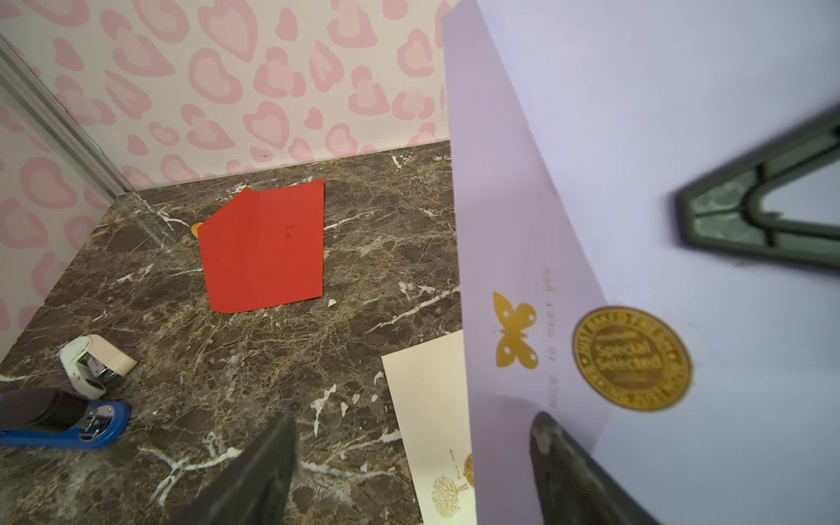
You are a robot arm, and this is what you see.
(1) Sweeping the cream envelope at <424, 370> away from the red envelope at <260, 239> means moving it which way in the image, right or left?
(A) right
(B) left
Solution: A
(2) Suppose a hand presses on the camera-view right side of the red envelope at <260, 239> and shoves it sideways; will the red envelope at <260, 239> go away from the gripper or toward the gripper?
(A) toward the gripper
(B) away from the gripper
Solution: B
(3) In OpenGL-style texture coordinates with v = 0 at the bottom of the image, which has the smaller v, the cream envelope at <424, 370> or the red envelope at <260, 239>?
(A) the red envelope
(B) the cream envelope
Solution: B
